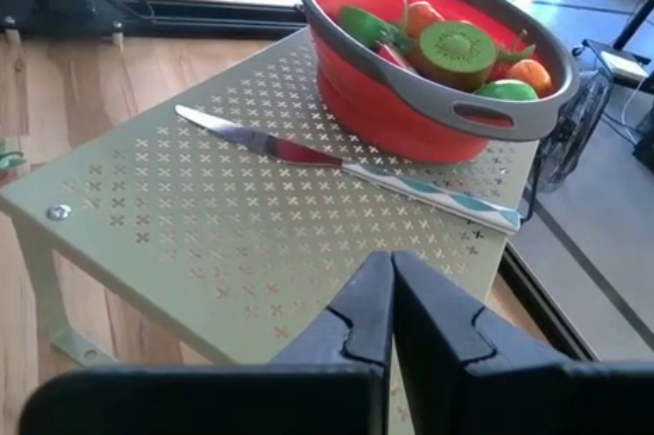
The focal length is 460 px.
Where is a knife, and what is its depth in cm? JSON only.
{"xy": [482, 211], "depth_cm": 29.5}
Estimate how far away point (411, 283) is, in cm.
8.5
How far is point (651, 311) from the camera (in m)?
1.794
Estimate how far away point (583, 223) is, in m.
2.054
